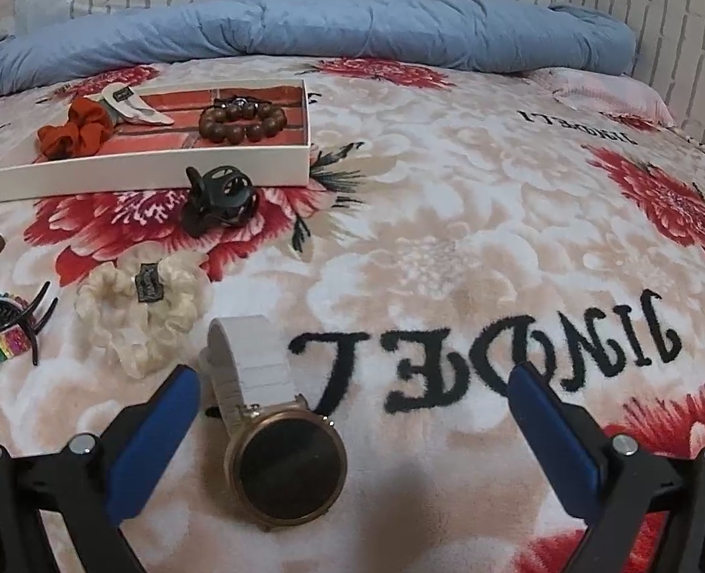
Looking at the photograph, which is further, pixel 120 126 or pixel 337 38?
pixel 337 38

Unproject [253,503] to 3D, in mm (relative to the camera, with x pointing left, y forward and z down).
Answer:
(32, 106, 72)

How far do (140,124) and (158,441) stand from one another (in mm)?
432

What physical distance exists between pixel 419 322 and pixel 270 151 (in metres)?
0.168

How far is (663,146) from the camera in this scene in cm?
56.1

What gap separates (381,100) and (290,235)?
318 mm

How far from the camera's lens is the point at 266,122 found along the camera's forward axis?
34.9 cm

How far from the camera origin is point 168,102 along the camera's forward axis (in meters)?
0.422

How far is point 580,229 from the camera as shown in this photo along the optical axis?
0.897ft

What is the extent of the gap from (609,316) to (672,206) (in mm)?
312

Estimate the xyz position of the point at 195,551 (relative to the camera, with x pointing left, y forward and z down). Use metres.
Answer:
(0.054, 0.099, 0.094)

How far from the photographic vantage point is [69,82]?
623mm

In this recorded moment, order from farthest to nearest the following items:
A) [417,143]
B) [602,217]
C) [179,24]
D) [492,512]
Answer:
[179,24], [417,143], [602,217], [492,512]

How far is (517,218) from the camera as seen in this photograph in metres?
0.272

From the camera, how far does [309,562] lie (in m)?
0.104

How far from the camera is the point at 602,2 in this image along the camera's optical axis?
0.766 meters
